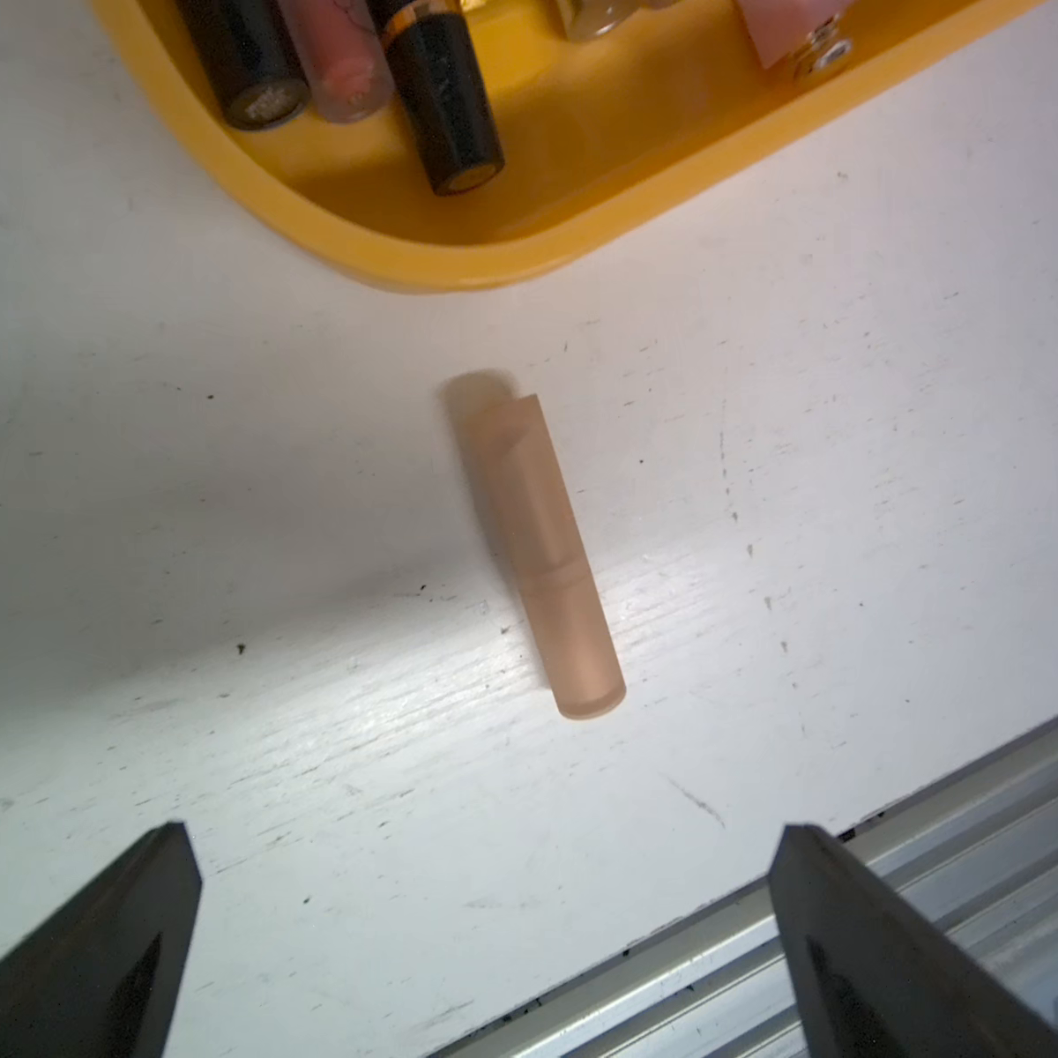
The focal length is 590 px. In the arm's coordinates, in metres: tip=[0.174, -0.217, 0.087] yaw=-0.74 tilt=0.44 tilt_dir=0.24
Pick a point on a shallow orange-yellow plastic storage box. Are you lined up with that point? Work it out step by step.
Shallow orange-yellow plastic storage box: at (630, 115)
Going straight down, the gripper lands at: (437, 679)
Error right in the picture ≈ 0.054 m
Error up in the picture ≈ 0.145 m
Picture right, in the arm's axes = (cos(yaw), sin(yaw)) = (cos(-0.74), sin(-0.74)) = (0.738, -0.674)
Picture up, in the arm's axes = (-sin(yaw), cos(yaw)) = (0.674, 0.738)
Move = error right * picture right + error up * picture up = 0.054 * (0.738, -0.674) + 0.145 * (0.674, 0.738) = (0.138, 0.071) m
New position = tip + move = (0.174, -0.217) + (0.138, 0.071) = (0.312, -0.146) m
Length of the move = sqrt(0.138^2 + 0.071^2) = 0.155 m
Lined up (within 0.02 m)? 0.155 >= 0.02, so no
